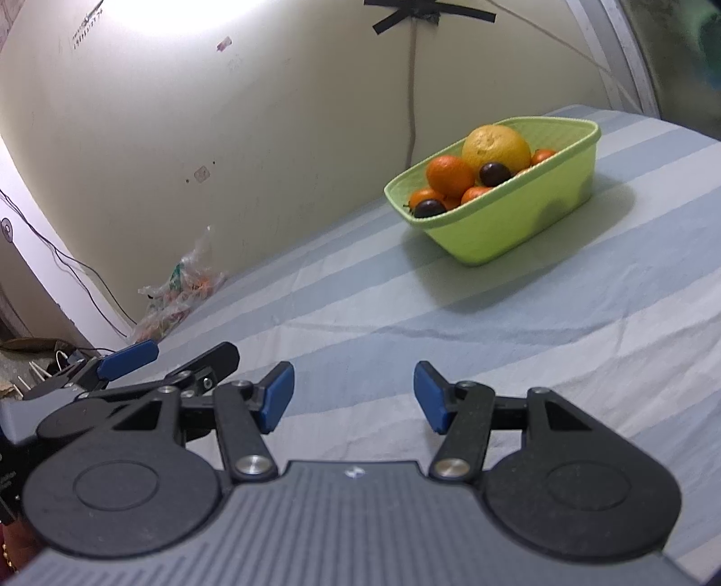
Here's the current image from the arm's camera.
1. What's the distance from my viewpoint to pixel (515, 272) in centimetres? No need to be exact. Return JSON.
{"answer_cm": 21}
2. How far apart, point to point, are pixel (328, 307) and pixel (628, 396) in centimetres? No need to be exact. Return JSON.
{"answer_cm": 26}
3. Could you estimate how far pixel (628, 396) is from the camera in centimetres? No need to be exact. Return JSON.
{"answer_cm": 10}
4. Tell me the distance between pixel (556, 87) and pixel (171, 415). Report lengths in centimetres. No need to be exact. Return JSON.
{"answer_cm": 64}
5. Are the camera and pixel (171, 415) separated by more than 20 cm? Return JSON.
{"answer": false}
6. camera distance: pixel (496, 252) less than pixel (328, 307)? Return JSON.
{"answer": true}
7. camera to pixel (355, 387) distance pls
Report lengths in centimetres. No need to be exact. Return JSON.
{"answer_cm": 21}
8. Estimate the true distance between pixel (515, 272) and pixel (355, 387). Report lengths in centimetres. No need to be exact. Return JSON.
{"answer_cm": 13}
